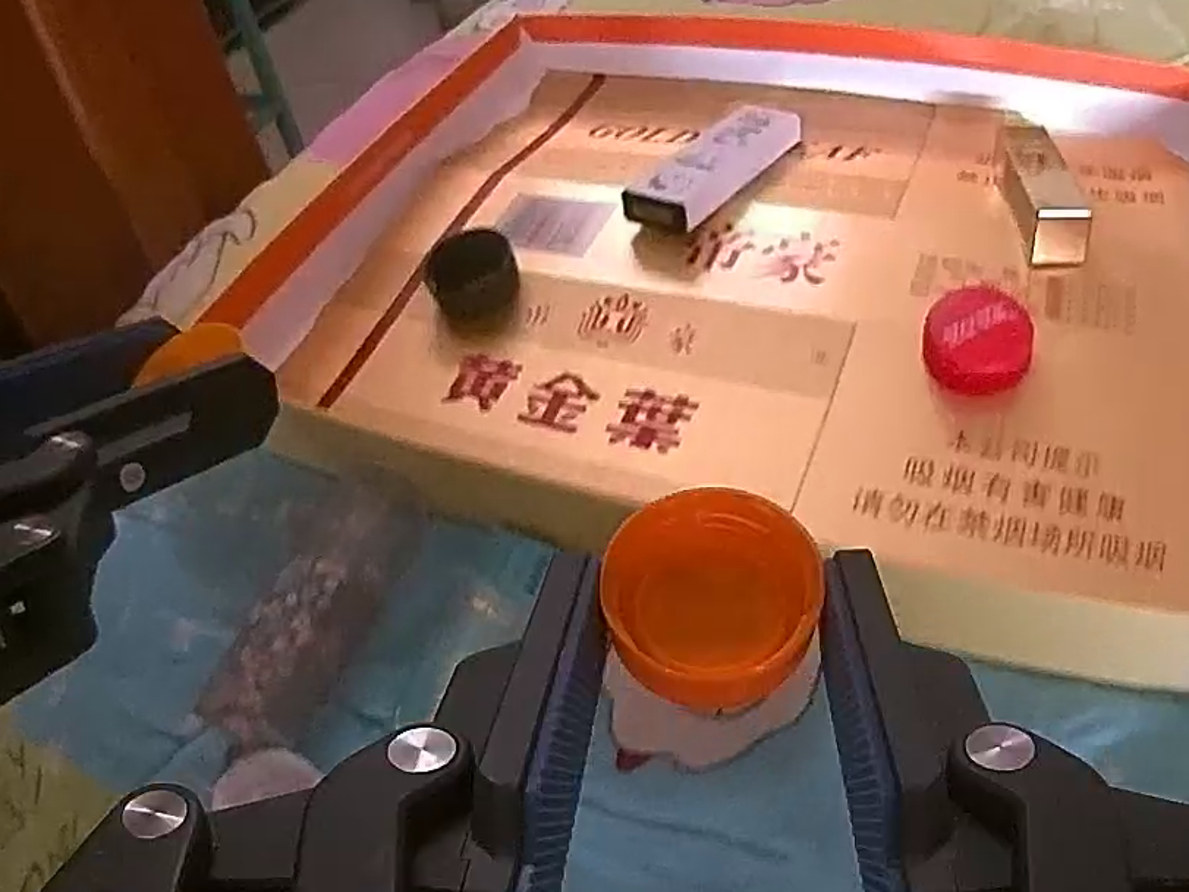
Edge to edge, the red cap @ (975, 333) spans 30 millimeters.
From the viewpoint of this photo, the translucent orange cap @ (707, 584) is 119 millimeters away.
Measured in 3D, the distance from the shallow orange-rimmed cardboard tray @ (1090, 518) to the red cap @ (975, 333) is 56 millimeters.
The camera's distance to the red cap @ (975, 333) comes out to 228 millimeters.
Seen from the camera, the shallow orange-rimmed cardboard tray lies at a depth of 201 millimeters.
